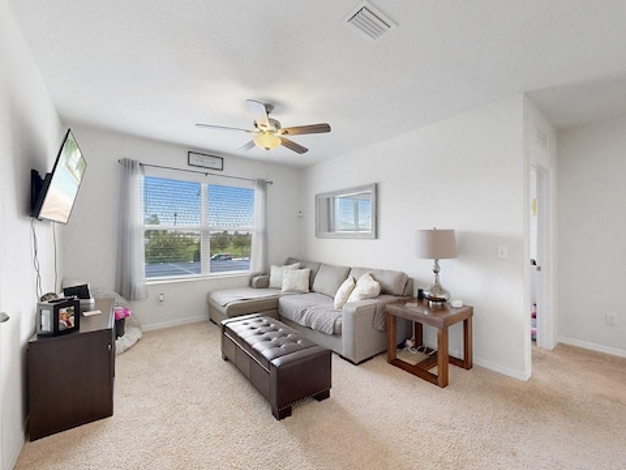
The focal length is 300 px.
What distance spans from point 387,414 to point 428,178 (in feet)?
7.89

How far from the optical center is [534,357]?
2.97 meters

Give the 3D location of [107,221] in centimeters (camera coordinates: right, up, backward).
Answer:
(-257, 17, -382)

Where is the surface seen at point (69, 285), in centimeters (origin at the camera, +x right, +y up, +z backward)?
(-270, -56, -340)

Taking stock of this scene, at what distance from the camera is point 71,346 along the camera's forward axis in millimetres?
2018

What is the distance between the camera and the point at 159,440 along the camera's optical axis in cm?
189

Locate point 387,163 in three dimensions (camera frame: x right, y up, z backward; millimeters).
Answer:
(978, 917, -3799)

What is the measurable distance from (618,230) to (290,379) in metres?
3.59

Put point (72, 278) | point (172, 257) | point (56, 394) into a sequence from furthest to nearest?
point (172, 257), point (72, 278), point (56, 394)

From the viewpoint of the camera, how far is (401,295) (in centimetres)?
337

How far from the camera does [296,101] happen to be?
2.79 meters

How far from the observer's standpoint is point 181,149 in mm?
4256

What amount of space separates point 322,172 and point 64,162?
3434 mm

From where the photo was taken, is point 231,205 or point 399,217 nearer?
point 399,217

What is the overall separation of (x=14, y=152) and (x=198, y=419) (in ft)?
6.67

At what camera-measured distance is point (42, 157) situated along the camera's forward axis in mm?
2452

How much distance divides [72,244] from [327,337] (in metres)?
3.19

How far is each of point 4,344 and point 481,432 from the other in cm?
281

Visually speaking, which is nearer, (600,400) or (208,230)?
(600,400)

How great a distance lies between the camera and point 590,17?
1.65m

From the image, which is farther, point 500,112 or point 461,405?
point 500,112

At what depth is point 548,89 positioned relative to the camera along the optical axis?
2434 millimetres

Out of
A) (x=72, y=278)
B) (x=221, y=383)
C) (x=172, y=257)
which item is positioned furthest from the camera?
(x=172, y=257)
